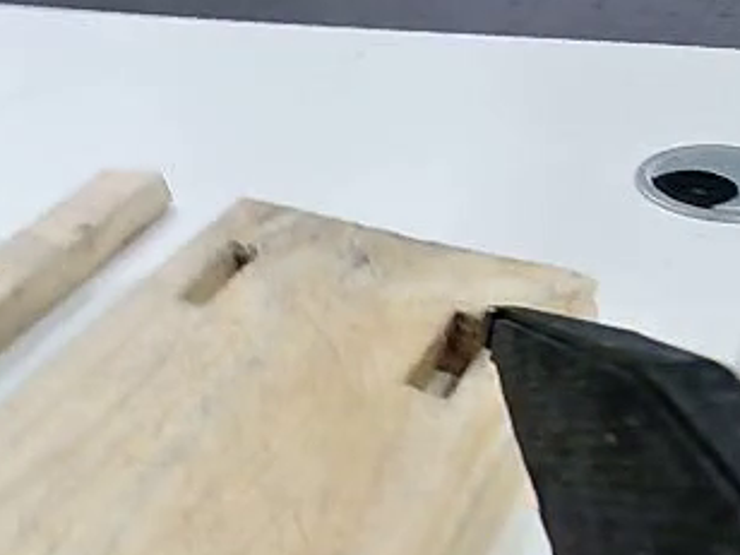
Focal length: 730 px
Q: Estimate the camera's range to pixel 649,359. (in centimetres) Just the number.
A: 7.9
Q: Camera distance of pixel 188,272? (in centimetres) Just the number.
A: 26.0
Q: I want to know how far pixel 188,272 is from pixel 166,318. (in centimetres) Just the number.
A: 2.6
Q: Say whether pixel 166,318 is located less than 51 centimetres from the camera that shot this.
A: Yes
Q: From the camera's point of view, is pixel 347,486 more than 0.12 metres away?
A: Yes
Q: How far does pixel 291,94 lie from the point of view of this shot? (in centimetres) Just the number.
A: 43.7
